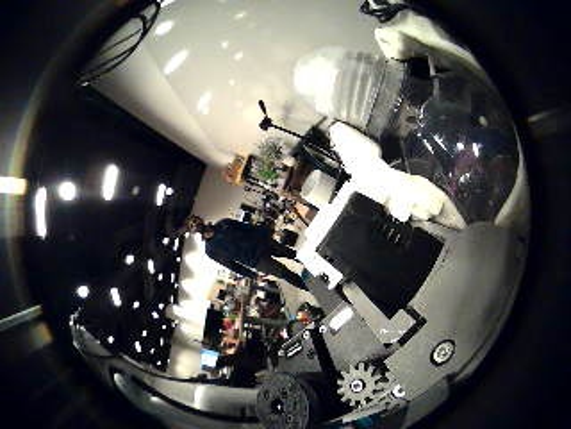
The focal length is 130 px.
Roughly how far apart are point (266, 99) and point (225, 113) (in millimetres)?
551

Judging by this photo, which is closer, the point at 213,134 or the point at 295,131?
the point at 295,131

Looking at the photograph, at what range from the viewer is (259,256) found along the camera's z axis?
1.447 m

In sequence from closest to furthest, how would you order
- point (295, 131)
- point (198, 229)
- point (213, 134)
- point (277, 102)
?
point (277, 102)
point (295, 131)
point (198, 229)
point (213, 134)

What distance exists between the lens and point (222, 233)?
1.392 meters

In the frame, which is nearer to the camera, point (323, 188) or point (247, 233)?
point (323, 188)

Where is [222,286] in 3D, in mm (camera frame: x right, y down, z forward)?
(-2617, 3160, 4976)

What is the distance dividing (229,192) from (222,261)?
173.78 inches

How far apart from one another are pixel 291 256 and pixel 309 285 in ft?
4.049

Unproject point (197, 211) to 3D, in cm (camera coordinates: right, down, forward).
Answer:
(-366.7, 2.9, 515.0)

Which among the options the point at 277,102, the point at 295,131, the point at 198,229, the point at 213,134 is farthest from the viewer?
the point at 213,134

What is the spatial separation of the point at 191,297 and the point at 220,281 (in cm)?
202.4

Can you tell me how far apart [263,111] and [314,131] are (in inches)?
15.23

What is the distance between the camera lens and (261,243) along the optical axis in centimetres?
151.8

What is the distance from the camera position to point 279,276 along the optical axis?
1472 millimetres

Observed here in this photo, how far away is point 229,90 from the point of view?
0.694m

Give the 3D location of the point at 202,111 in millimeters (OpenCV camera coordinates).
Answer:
(-844, -1019, 1070)

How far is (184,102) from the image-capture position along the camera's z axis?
921 mm

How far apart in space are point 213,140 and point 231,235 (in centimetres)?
164.8

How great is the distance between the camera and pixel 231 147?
6.874 feet

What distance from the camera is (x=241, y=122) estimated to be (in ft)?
3.770

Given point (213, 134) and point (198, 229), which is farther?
point (213, 134)

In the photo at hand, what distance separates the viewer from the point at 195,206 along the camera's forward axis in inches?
202.37
